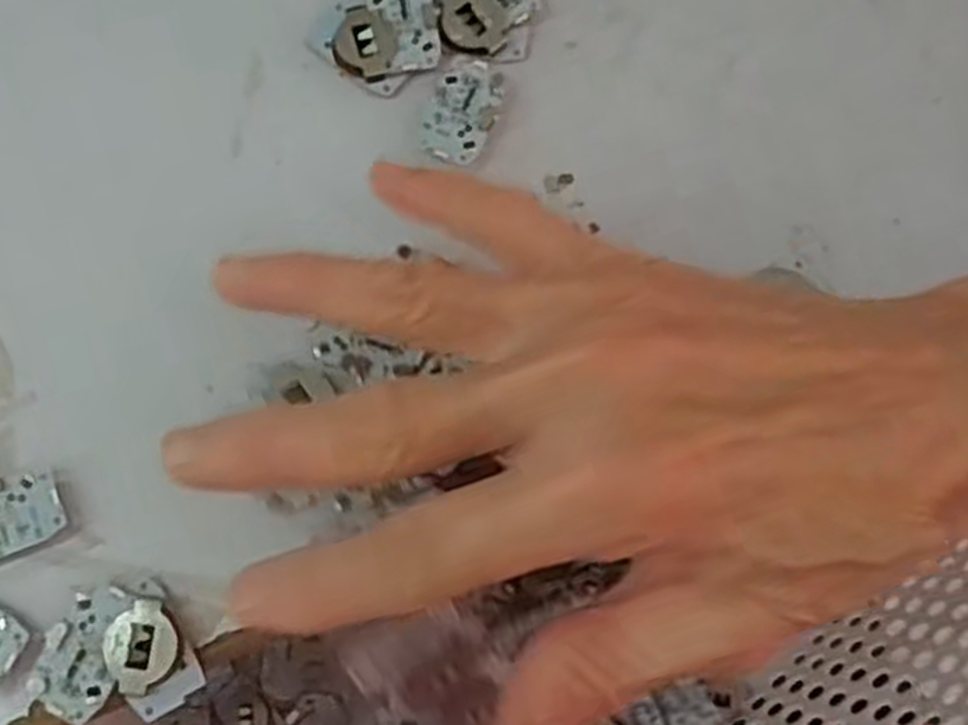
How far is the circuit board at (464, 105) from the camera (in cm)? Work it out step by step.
Edge pixels: (462, 58), (462, 166)
Physical span ~ 2.8 cm
Apparent span = 166 - 58 = 108 px
Focal length ~ 1020 px
Distance from the camera = focal length * physical span / apparent span = 1020 * 2.8 / 108 = 26.4 cm
